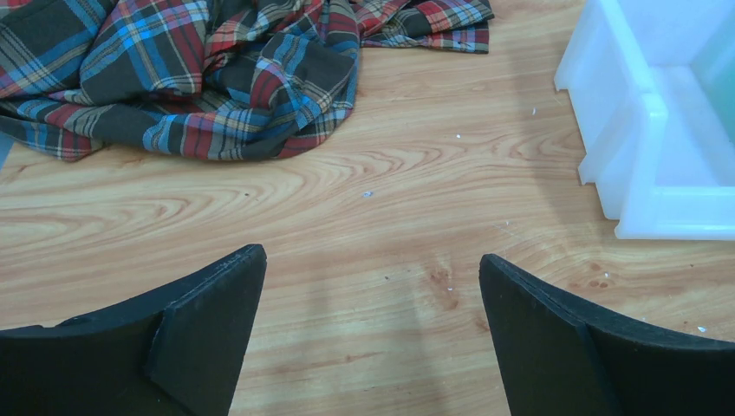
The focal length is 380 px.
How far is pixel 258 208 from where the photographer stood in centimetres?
26.0

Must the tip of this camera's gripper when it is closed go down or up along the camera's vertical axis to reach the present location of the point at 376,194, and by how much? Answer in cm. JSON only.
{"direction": "up", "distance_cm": 3.0}

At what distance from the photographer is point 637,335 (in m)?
0.07

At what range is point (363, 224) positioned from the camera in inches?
9.75

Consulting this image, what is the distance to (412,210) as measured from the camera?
251 millimetres

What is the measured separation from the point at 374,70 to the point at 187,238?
203mm

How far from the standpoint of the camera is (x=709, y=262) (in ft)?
0.72

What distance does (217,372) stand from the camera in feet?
0.35

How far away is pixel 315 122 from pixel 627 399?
0.26 m

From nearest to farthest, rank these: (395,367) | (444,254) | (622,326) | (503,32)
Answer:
(622,326) → (395,367) → (444,254) → (503,32)

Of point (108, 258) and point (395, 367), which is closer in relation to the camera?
point (395, 367)

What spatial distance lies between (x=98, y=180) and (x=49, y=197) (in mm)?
36

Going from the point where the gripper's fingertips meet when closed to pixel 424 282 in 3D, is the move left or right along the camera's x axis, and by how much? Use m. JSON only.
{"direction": "right", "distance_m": 0.031}

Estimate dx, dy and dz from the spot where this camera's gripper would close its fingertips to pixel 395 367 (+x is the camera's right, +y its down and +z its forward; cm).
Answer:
(1.2, 6.6, 5.2)

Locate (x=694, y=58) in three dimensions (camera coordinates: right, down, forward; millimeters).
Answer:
(252, -121, 291)

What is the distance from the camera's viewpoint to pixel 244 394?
19.9 cm

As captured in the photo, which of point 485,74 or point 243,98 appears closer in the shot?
point 243,98

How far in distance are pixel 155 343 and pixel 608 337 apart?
0.09m

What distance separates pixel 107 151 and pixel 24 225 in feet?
0.25

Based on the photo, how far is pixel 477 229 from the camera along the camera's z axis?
24.0 cm

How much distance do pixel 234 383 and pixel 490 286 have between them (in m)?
0.09

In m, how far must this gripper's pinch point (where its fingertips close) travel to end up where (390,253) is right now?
0.09

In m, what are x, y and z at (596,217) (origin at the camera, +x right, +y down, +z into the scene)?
(0.143, 0.004, 0.238)

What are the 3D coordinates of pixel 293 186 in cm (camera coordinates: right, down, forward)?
(-5.8, -1.8, 26.8)

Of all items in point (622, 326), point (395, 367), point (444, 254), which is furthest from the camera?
point (444, 254)

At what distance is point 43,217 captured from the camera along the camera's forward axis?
0.27 metres
